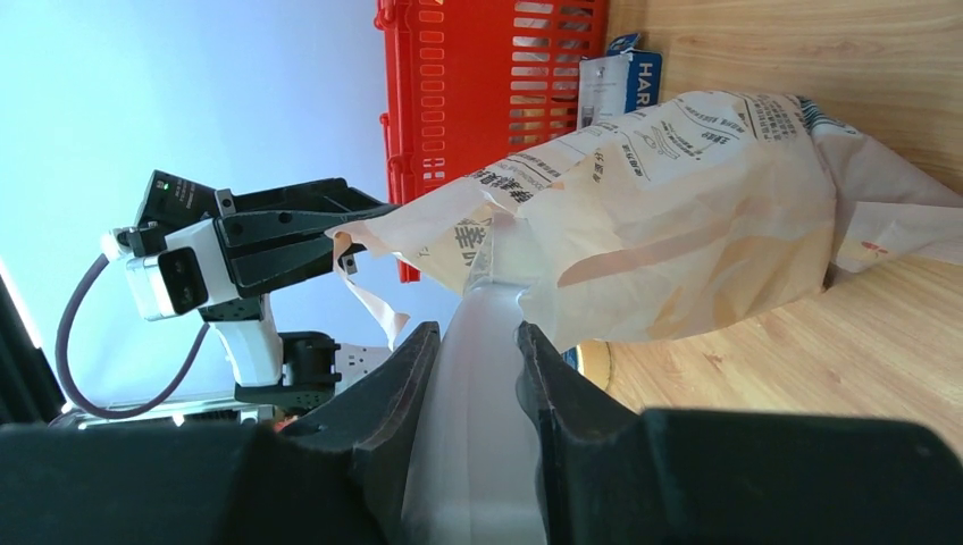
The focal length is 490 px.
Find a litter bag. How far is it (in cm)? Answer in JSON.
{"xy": [691, 207], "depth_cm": 20.7}
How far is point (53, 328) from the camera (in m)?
0.917
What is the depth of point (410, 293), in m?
1.059
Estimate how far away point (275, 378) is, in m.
0.634
